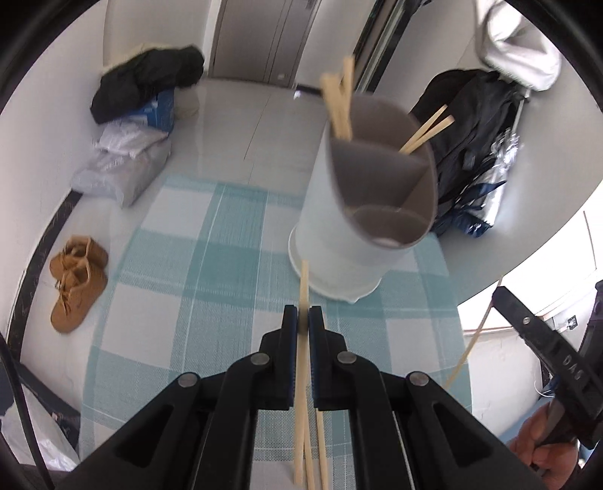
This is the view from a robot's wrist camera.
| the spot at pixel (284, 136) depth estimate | 123.6 cm |
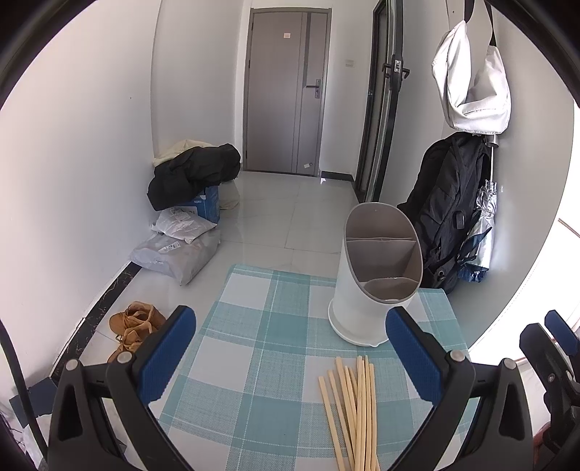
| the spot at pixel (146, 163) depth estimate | 92.5 cm |
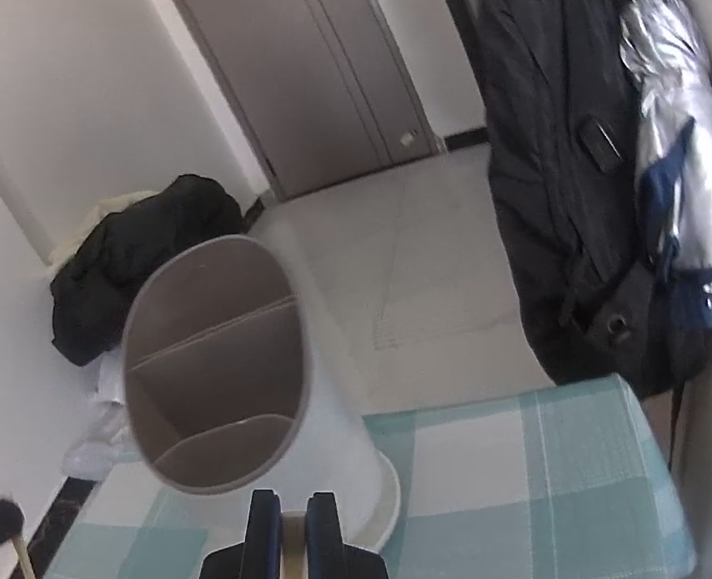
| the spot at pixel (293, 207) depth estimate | 251.5 cm |
